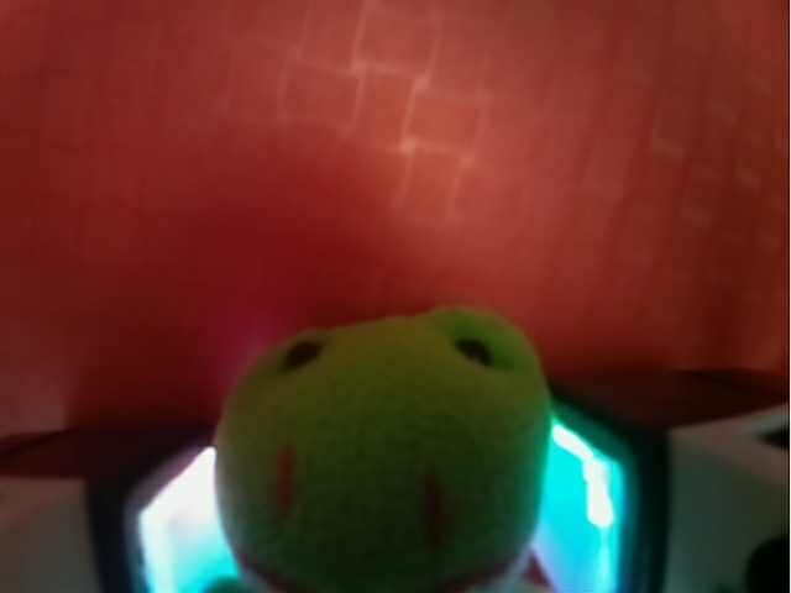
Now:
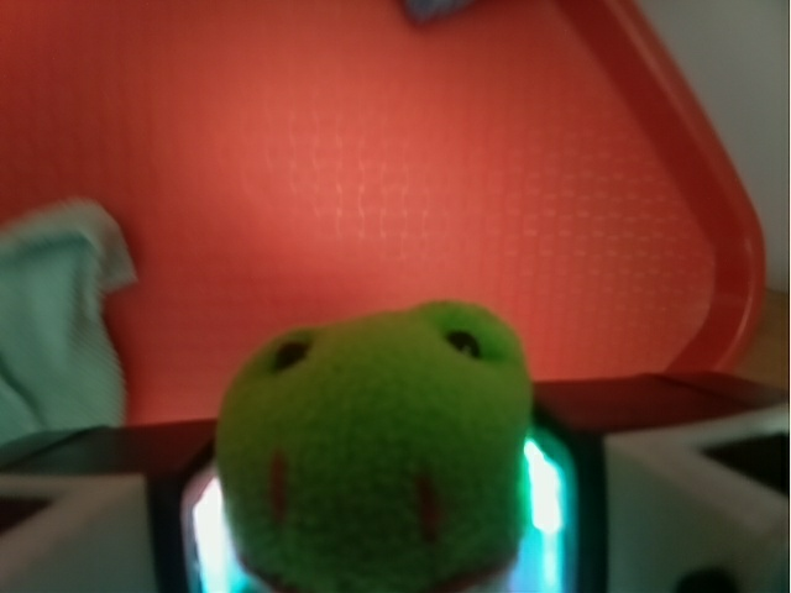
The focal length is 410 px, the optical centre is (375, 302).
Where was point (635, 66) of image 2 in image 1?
out of view
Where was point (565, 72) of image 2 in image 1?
out of view
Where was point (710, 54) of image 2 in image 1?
out of view
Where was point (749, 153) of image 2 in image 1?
out of view
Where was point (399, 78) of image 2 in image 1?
out of view
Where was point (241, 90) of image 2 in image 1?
out of view
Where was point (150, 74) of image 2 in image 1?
out of view
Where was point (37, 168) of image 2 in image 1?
out of view
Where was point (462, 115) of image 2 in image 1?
out of view
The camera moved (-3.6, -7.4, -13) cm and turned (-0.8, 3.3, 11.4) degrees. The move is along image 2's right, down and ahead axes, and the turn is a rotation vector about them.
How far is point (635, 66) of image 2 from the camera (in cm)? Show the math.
In image 1: out of view, so can't triangulate
Depth ≈ 15.1 cm
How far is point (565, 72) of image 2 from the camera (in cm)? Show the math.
In image 1: out of view, so can't triangulate
Depth ≈ 15.7 cm
